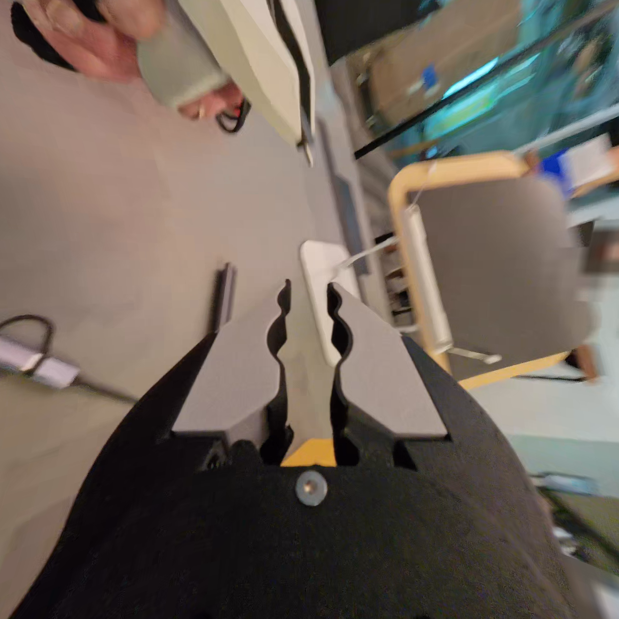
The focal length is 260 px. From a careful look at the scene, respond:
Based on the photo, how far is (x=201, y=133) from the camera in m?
0.321

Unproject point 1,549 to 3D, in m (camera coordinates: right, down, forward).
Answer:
(-0.175, 0.136, 0.147)

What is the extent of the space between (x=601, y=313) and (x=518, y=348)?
4448mm

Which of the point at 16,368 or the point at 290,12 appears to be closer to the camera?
the point at 290,12

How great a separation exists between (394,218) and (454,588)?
401mm

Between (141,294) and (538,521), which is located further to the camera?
(141,294)

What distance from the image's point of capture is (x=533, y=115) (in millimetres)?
3985

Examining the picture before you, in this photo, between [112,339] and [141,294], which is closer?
[112,339]

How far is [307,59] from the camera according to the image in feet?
0.364

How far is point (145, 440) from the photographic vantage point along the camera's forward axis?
0.061m

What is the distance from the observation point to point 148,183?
257 millimetres

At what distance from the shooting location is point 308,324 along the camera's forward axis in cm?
41.4

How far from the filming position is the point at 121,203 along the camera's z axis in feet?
0.764

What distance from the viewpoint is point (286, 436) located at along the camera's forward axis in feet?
1.055

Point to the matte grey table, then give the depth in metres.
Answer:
(100,217), 0.219 metres

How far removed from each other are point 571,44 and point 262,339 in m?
6.013

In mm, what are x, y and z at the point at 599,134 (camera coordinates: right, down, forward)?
(3476, -2098, 3109)

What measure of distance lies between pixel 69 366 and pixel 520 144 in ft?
19.535
